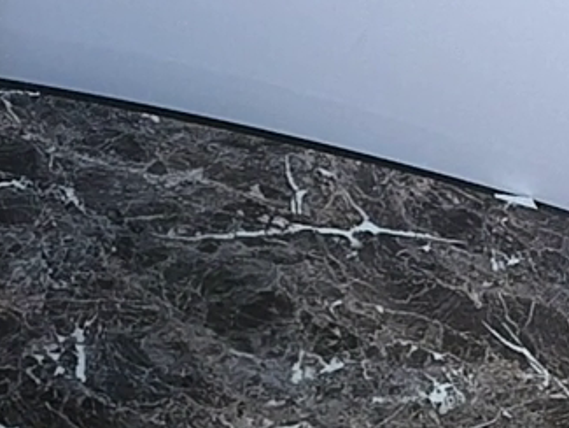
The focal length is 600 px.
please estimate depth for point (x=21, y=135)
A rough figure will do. about 18 inches
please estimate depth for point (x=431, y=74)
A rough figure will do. about 22 inches
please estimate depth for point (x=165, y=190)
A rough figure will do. about 19 inches
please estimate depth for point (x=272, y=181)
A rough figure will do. about 21 inches
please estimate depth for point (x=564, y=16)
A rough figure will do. about 20 inches
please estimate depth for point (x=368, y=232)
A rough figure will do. about 21 inches
